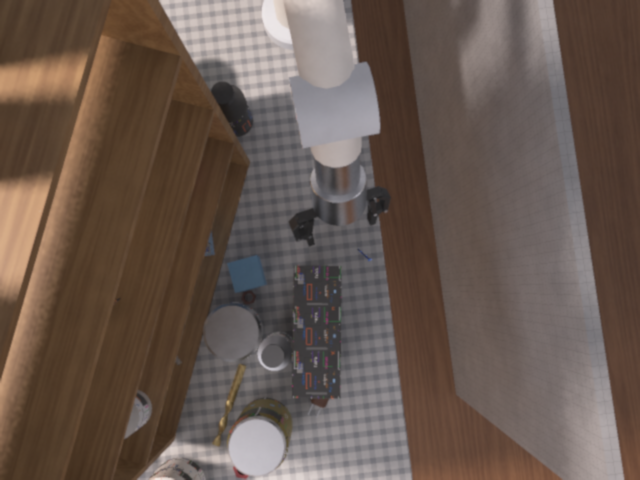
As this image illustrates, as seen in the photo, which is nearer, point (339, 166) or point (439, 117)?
point (339, 166)

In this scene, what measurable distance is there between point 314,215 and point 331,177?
10.1cm

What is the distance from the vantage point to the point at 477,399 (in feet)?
5.45

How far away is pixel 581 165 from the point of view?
1986 mm

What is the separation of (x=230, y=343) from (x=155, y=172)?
0.37 m

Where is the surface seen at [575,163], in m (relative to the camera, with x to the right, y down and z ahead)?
(0.336, -0.101, 0.924)

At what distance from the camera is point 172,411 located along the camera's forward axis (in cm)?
103.0

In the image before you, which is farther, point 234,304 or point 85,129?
point 234,304

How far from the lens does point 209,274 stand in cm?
104.3

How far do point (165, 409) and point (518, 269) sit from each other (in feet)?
2.02

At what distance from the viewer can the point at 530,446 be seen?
1246 mm

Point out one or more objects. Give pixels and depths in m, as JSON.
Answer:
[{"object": "bottle", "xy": [276, 351], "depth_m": 0.906}, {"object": "block", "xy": [247, 274], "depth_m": 1.008}]

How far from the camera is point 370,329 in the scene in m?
1.05

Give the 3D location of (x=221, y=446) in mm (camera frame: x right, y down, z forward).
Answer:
(-145, 305, 1036)

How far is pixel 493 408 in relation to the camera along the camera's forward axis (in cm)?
150.2

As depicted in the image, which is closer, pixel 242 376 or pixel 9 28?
pixel 9 28

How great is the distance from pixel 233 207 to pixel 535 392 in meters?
0.59

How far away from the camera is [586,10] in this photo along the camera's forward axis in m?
2.02
